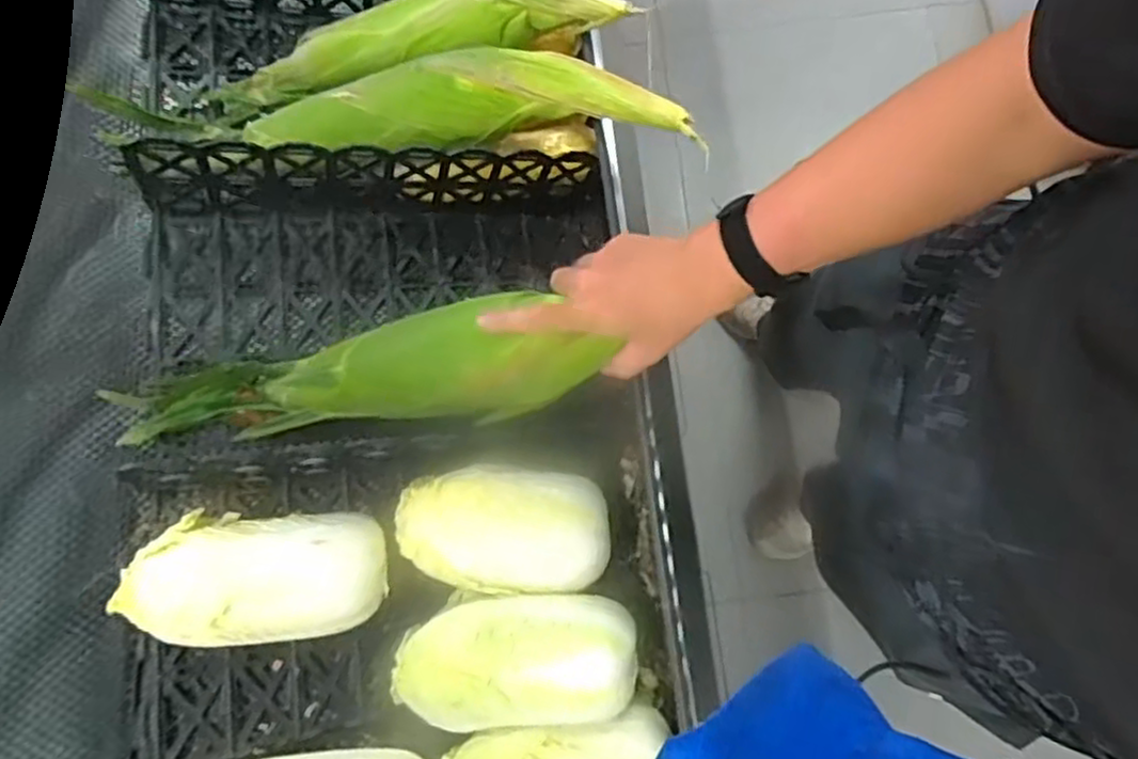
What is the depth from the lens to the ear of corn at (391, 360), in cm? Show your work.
Edges: (130, 447), (578, 334)
Physical size across the line of sight ≈ 36.2 cm
Size in pixels = √((578 - 130)² + (447 - 334)²) = 462 px
Focal length ≈ 760 px
Distance = focal length · physical size / size in pixels = 760 · 36.2 / 462 = 59.5 cm
